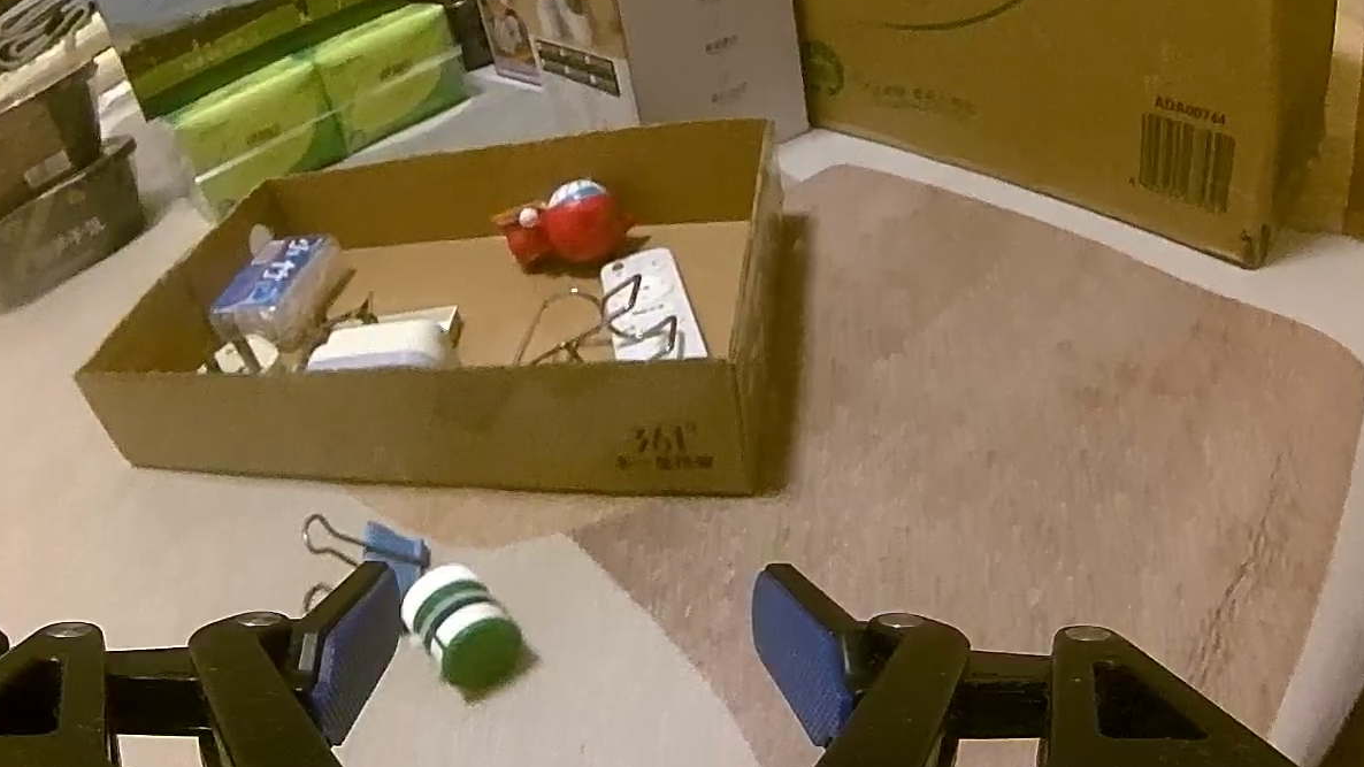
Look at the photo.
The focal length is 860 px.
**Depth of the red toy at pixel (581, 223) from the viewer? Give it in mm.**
Approximately 451 millimetres

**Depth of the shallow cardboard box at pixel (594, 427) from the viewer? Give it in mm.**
Approximately 317 millimetres

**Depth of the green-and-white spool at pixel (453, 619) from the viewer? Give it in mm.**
Approximately 272 millimetres

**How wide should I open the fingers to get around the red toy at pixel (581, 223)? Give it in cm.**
Approximately 4.2 centimetres

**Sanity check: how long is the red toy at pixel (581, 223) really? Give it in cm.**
Approximately 6.6 centimetres

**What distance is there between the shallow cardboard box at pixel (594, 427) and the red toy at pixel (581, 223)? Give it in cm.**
Approximately 16.6 centimetres

